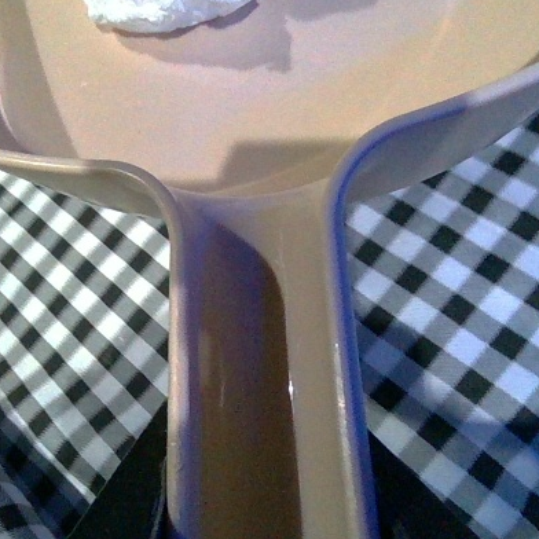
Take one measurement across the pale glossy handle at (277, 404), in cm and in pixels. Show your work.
Actual size ~ 2.7 cm
Edges: (169, 404), (360, 404)
Size in pixels = 360 - 169 = 191 px
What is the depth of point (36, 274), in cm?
27.2
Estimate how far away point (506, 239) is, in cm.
20.6
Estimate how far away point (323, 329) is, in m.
0.083
